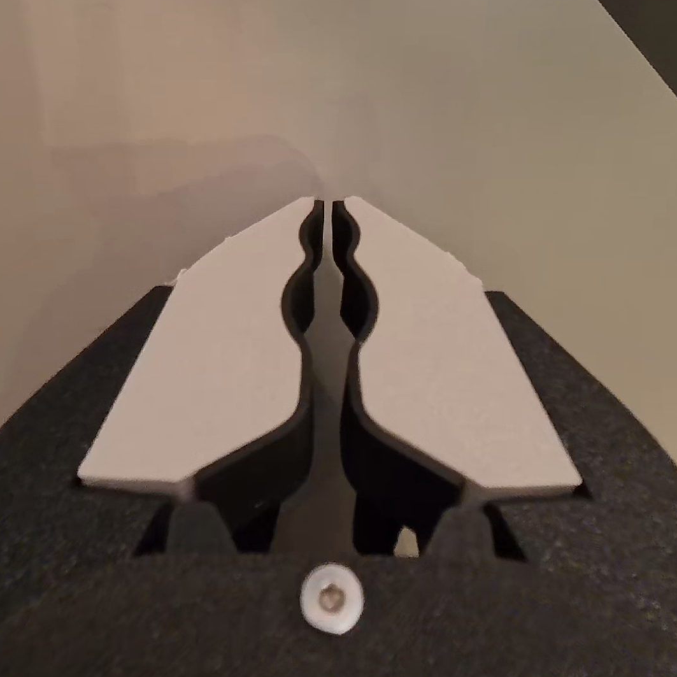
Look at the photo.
1. does the camera sit more than 30 mm from pixel (498, 510)
yes
2. does the camera sit more than 200 mm from pixel (38, 9)
no
3. does the camera sit more than 50 mm from pixel (153, 361)
yes
4. does the camera sit more than 35 mm from pixel (639, 495)
yes
5. does the camera sit more than 88 mm from pixel (258, 522)
yes
6. does the camera sit more than 80 mm from pixel (459, 70)
yes
7. Tell me how far into the scene pixel (348, 193) sits, measured from the camera. Reply in plain English.
The estimated depth of pixel (348, 193) from the camera is 154 mm.
